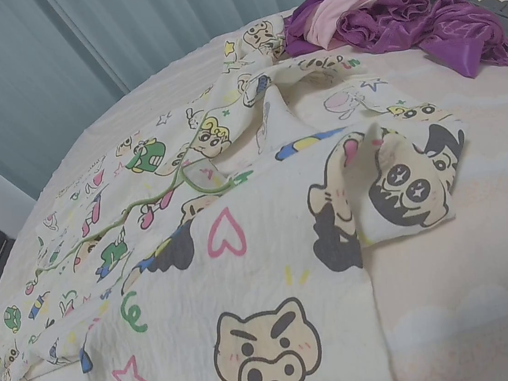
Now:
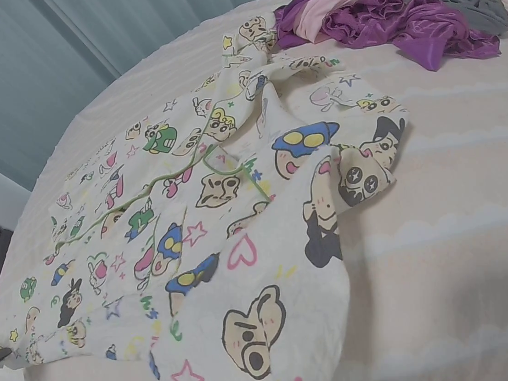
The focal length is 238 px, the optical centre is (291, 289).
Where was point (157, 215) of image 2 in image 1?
[130, 250]
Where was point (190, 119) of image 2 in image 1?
[182, 133]
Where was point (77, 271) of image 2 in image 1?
[50, 309]
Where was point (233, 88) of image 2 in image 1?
[230, 95]
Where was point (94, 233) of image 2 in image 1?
[68, 264]
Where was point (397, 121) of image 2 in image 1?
[455, 132]
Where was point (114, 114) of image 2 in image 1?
[114, 129]
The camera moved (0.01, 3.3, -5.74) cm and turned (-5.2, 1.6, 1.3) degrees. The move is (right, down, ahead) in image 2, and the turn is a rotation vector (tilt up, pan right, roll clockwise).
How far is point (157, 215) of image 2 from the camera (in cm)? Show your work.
In image 1: (130, 250)
Lens distortion: too large to triangulate
Depth ~ 22.2 cm
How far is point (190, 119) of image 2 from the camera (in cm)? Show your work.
In image 1: (182, 133)
Lens distortion: too large to triangulate
Depth ~ 26.7 cm
